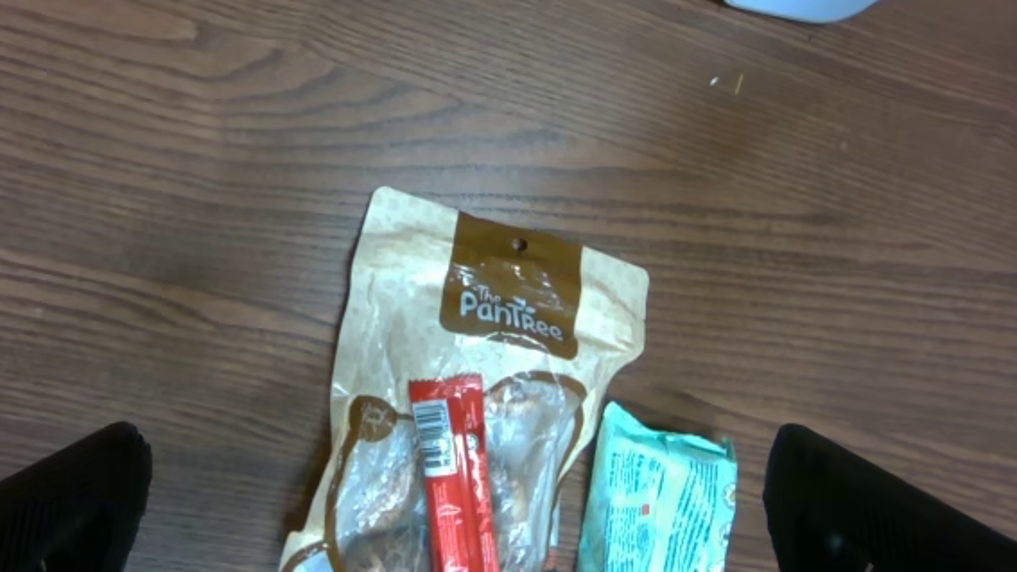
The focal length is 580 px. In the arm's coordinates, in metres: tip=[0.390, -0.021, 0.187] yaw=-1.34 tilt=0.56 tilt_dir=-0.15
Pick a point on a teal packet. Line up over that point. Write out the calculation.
Teal packet: pixel (660, 497)
Where the gripper would land: (360, 347)
Error right in the image ≈ 0.028 m
Error up in the image ≈ -0.003 m
Image right, in the arm's axes = (cos(yaw), sin(yaw)) = (cos(-1.34), sin(-1.34)) = (0.229, -0.973)
Image up, in the arm's axes = (-sin(yaw), cos(yaw)) = (0.973, 0.229)
Move = error right × image right + error up × image up = 0.028 × (0.229, -0.973) + (-0.003) × (0.973, 0.229) = (0.003, -0.028) m
Goal = tip + move = (0.390, -0.021) + (0.003, -0.028) = (0.393, -0.049) m
Distance to move = √(0.003² + (-0.028)²) = 0.028 m
Lined up already (within 0.02 m)? 0.028 ≥ 0.02, so no
